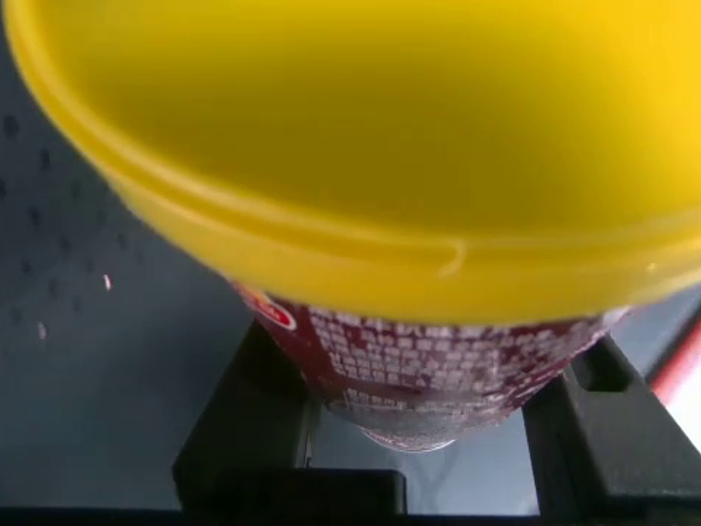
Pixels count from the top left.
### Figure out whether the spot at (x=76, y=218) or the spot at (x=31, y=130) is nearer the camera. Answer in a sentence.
It's the spot at (x=31, y=130).

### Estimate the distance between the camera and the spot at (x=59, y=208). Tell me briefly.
Somewhere near 27.3 centimeters.

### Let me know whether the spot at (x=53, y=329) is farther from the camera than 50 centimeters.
No.

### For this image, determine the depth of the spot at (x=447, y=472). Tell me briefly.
Depth: 26.0 centimeters.

